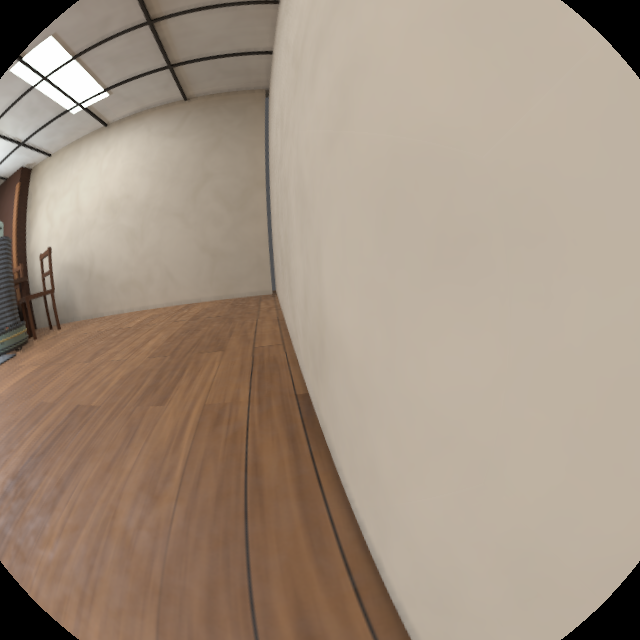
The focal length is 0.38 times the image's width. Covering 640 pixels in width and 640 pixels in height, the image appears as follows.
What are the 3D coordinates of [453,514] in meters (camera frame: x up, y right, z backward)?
(-0.111, 0.076, -0.091)

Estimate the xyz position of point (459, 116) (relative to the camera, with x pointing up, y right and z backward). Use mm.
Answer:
(87, 60, -65)

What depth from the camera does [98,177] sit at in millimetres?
1712

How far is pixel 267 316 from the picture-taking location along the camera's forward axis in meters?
1.64

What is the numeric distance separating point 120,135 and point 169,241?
70.01 inches

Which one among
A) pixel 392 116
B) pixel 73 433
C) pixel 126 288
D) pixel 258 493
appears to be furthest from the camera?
pixel 126 288

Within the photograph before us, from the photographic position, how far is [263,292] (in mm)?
2591

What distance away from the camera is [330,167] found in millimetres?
249

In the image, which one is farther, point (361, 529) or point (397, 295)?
point (361, 529)

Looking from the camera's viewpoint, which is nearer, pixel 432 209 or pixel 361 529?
pixel 432 209

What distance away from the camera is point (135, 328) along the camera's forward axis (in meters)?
1.52

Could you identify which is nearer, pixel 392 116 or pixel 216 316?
pixel 392 116

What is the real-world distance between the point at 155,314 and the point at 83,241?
64.90 inches

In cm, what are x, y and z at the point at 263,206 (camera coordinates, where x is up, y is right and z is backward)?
(122.0, -60.7, -235.3)

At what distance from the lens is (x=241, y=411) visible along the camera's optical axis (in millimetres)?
608

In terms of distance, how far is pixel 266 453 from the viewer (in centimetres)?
45.7

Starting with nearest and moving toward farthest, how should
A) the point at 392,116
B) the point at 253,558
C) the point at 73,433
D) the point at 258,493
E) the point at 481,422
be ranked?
the point at 481,422 < the point at 392,116 < the point at 253,558 < the point at 258,493 < the point at 73,433

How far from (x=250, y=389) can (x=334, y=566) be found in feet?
1.90

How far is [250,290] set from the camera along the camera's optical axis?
255.4 cm

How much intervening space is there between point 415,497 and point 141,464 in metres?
0.57

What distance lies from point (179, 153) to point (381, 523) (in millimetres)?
3212

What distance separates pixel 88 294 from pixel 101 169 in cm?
161.2

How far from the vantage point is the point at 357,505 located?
28.5 cm
